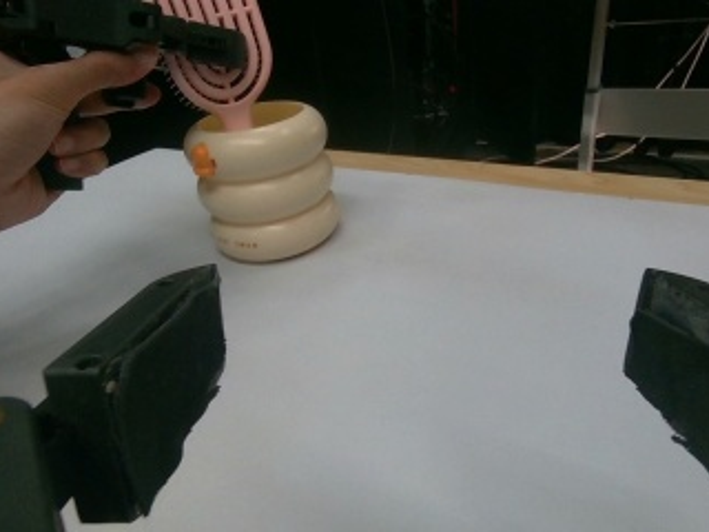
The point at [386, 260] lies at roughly 34.4 cm from the camera.
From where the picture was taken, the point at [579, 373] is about 22.9 cm away.
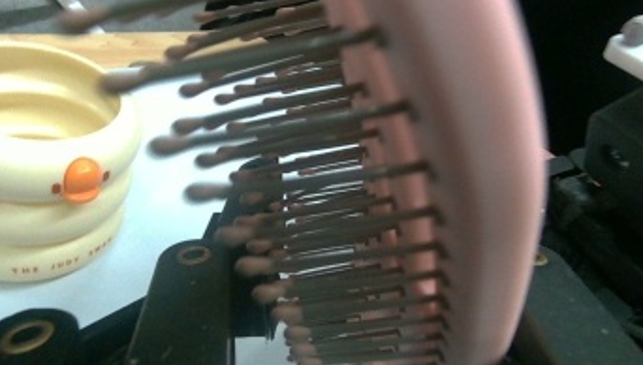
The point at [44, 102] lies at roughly 23.2 cm from the camera.
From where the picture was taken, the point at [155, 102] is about 38.2 cm away.
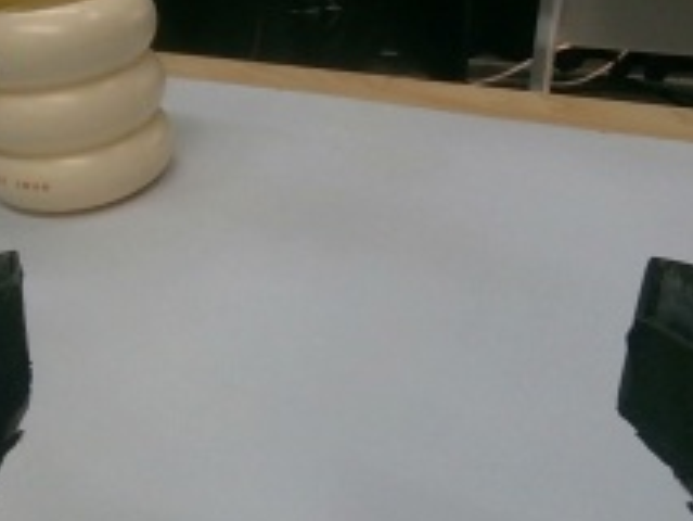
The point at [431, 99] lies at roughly 50.5 cm from the camera.
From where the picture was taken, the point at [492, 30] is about 187.9 cm away.
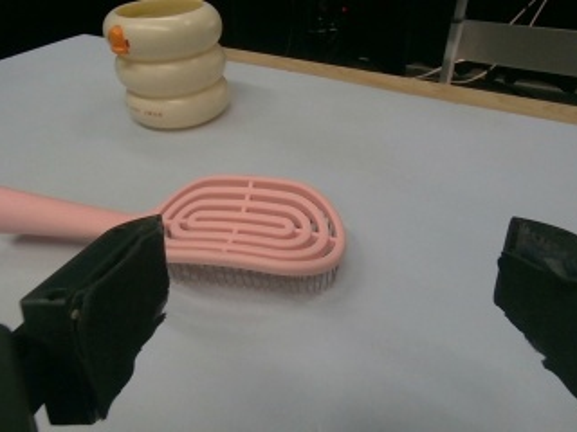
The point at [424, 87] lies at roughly 48.2 cm from the camera.
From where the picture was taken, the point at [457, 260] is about 23.6 cm away.
